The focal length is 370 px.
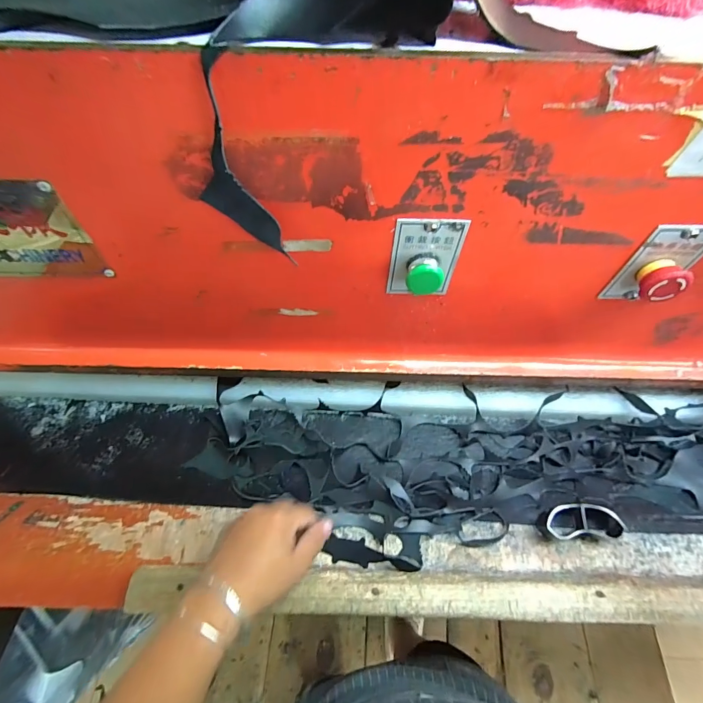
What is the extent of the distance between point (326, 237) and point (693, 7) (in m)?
0.296

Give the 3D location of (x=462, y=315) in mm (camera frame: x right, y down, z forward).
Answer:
(122, -40, 410)

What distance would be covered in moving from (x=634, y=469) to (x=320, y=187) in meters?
0.527

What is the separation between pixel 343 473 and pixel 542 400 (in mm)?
289

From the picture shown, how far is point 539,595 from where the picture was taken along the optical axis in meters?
0.376

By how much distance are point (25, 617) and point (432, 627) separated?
3.310 ft

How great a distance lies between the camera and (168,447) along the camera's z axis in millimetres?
496

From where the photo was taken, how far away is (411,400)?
1.695 ft

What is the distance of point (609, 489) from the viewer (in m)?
0.480

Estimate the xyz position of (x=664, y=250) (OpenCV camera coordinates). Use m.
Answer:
(0.272, -0.088, 0.326)

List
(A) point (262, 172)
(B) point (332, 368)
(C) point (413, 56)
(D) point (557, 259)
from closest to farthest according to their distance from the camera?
1. (C) point (413, 56)
2. (A) point (262, 172)
3. (D) point (557, 259)
4. (B) point (332, 368)

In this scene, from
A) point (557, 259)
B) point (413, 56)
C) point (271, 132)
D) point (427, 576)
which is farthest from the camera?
point (427, 576)

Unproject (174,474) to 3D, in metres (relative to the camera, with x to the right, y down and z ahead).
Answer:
(-0.228, 0.158, 0.472)

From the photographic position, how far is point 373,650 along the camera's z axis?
3.468ft

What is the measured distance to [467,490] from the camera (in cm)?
46.5

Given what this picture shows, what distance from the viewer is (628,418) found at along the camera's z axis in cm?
51.5

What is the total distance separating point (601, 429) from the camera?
0.526 meters

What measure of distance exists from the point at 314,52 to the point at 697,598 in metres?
0.587

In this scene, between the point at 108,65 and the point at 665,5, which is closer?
the point at 108,65

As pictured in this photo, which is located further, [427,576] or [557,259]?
[427,576]

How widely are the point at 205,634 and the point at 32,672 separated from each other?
1.762ft

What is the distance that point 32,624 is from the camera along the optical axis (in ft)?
1.826

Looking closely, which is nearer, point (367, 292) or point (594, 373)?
point (367, 292)
